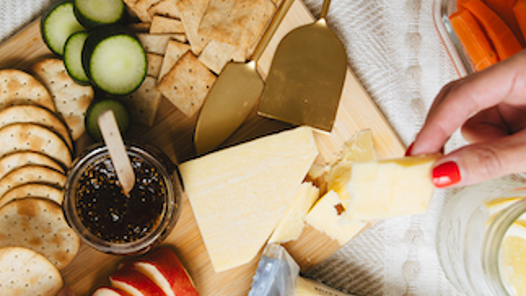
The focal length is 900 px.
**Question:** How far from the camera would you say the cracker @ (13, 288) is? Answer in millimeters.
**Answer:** roughly 527 millimeters

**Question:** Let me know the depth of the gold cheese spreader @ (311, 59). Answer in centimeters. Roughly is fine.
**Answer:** roughly 54 centimeters

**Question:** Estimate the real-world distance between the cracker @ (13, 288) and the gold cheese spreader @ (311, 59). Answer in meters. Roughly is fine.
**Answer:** roughly 0.22 meters

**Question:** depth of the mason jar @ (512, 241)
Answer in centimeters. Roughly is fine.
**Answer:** roughly 49 centimeters

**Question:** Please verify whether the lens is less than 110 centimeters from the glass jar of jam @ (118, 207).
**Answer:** yes

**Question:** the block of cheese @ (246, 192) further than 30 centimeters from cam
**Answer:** yes

